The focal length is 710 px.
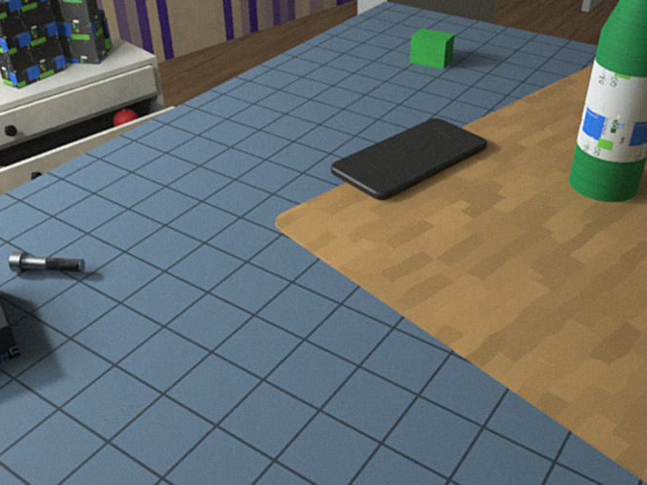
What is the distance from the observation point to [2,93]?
172.8cm

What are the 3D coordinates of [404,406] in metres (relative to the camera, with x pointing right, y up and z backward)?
(0.050, -0.101, -0.438)

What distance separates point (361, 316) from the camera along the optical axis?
50.5 cm

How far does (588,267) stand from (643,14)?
193 millimetres

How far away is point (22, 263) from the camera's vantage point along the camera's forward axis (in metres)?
0.54

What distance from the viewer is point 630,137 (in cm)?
57.6

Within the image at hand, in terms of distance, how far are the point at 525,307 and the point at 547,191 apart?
163 mm

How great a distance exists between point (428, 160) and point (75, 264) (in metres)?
0.32

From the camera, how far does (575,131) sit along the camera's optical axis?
2.362 ft

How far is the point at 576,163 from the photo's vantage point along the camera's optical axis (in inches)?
24.45

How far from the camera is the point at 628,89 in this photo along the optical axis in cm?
55.3

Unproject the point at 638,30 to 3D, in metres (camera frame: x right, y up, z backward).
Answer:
(0.238, 0.160, -0.531)

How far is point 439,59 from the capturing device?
0.85 metres

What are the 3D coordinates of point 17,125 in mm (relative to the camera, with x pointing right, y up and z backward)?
(-725, 278, -1715)

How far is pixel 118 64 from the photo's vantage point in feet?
6.12
